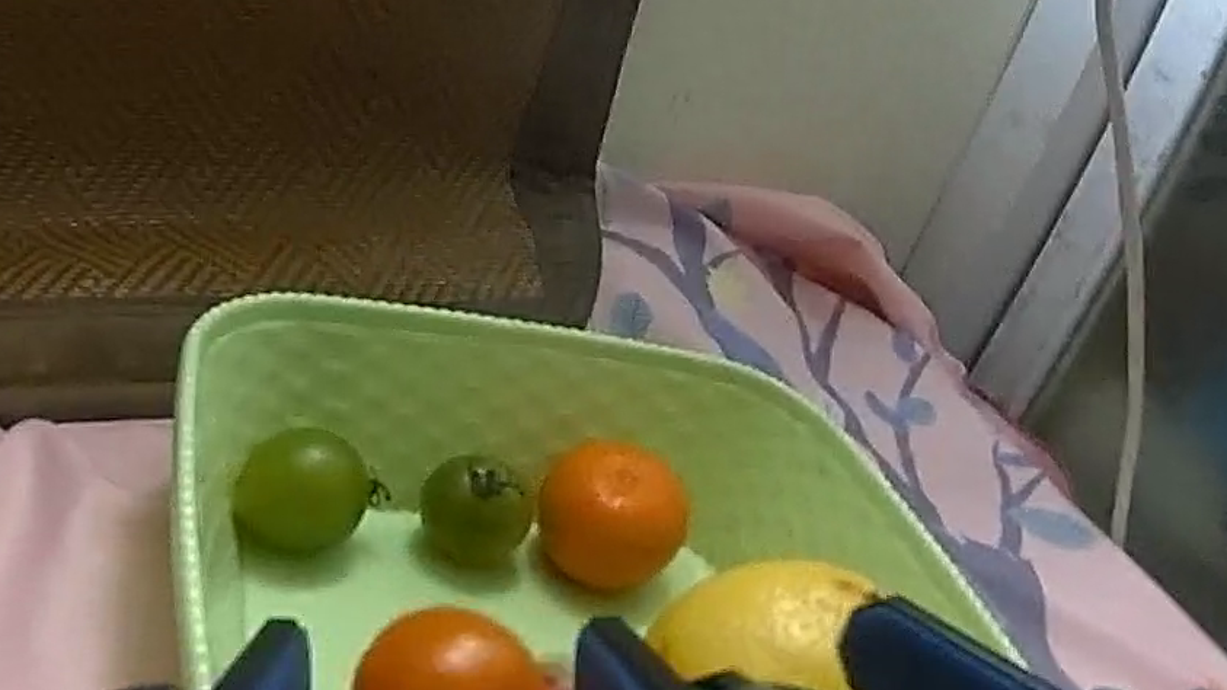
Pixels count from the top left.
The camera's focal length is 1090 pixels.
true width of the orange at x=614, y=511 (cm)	4
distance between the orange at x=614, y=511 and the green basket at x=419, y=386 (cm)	6
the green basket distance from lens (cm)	26
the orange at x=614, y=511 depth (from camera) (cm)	25
